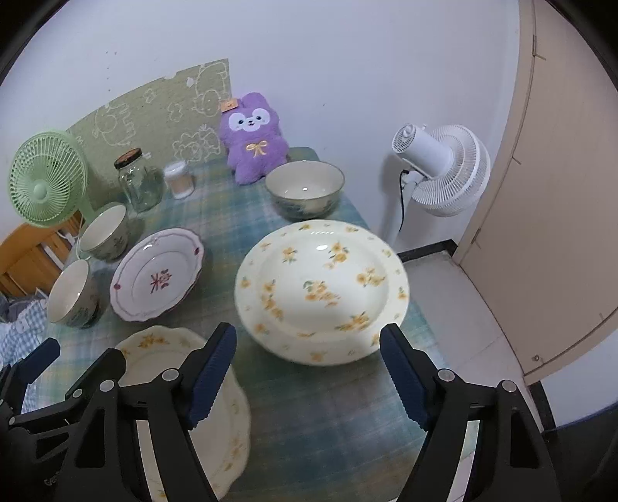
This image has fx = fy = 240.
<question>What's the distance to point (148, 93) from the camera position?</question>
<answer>around 35.1 centimeters</answer>
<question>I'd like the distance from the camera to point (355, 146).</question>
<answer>around 64.0 centimeters</answer>
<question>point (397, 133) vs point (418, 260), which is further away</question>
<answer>point (418, 260)</answer>
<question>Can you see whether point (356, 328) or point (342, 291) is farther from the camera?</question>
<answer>point (342, 291)</answer>
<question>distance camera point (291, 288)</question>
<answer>around 29.8 centimeters</answer>
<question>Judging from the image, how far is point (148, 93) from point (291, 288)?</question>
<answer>around 55.7 centimeters</answer>
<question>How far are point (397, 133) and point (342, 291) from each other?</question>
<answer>around 49.1 centimeters</answer>
